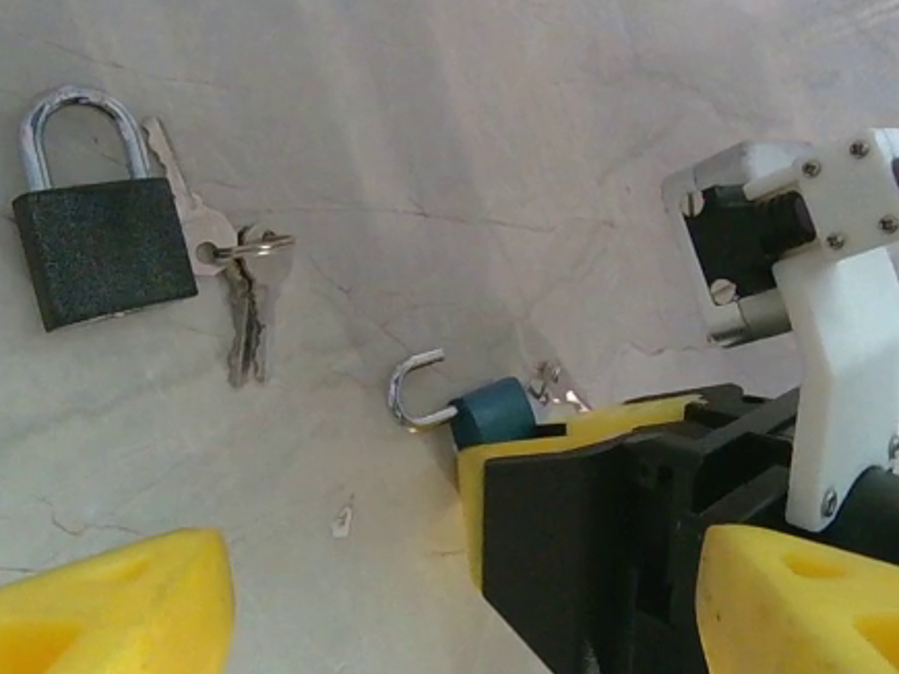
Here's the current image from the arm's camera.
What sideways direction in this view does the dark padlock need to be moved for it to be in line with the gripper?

right

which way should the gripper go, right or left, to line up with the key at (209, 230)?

left

